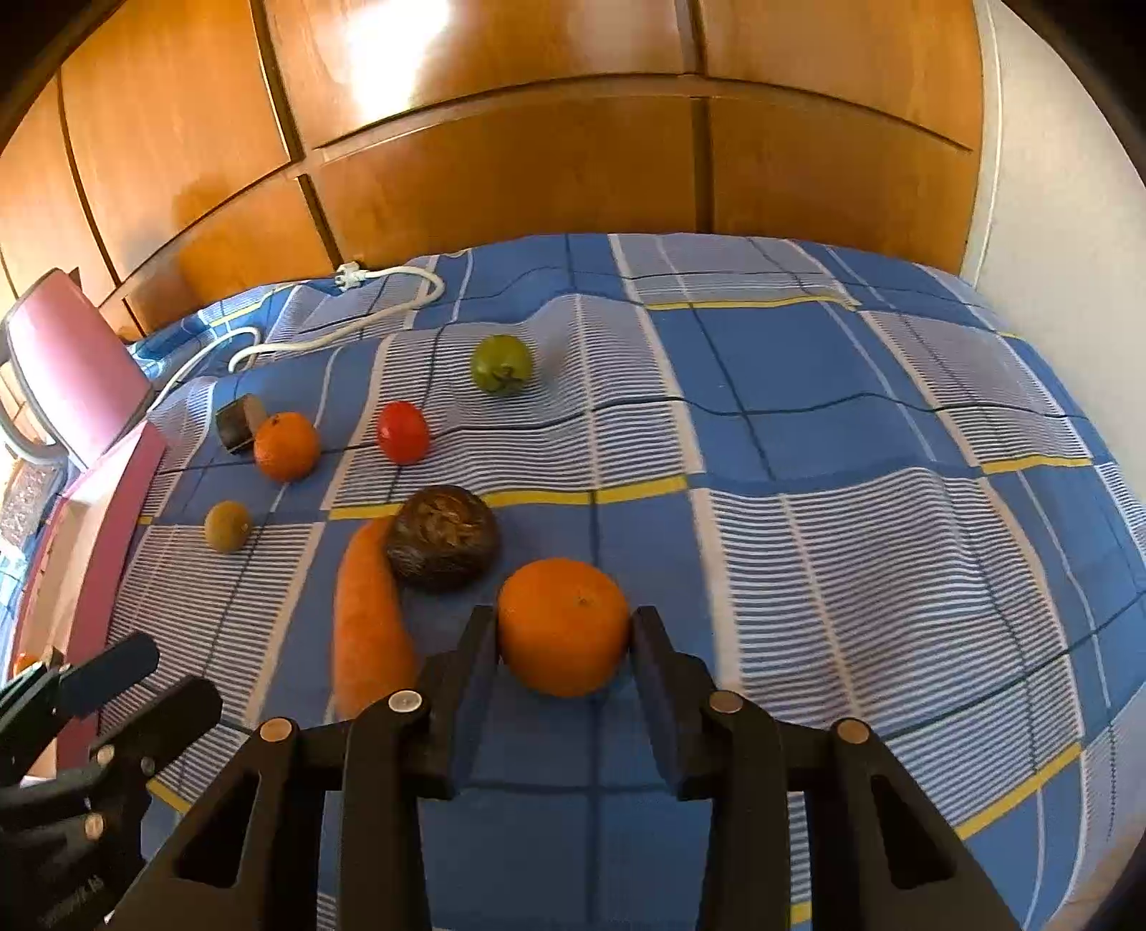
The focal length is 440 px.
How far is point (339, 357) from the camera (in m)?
0.257
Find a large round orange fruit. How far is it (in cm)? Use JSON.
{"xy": [564, 627], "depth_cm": 9.8}
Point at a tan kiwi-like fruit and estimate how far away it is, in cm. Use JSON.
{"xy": [228, 527], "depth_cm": 17.1}
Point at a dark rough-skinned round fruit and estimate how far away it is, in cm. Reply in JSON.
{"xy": [443, 538], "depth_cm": 14.5}
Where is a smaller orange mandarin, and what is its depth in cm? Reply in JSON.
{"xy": [287, 446], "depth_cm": 19.2}
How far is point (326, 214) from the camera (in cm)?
33.6
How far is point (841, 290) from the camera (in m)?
0.257
